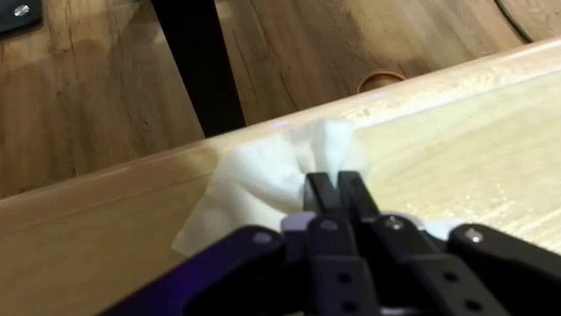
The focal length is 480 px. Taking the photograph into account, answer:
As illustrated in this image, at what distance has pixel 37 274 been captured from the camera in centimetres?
17.5

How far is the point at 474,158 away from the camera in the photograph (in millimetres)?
185

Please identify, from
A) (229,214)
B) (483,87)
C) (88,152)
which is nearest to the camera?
(229,214)

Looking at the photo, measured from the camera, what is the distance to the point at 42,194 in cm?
19.4

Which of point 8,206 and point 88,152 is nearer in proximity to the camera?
point 8,206

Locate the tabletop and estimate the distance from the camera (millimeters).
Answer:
[76,265], 176 millimeters

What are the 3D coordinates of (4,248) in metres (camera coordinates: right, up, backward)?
(-0.108, -0.035, -0.182)

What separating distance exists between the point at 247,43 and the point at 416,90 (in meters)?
1.122

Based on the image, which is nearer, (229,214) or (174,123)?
(229,214)

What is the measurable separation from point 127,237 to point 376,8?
124.2cm

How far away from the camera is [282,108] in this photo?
1162 millimetres

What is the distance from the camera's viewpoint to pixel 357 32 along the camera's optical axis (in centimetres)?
126.6

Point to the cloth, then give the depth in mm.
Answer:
(253, 180), 177 mm

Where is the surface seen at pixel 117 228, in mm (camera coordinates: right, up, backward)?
(-63, -27, -182)

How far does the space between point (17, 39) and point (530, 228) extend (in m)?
1.518

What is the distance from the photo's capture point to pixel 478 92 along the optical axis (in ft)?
0.656

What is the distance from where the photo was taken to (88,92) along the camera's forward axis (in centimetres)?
123.7

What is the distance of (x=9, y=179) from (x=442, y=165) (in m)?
1.175

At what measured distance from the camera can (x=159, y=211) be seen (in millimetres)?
184
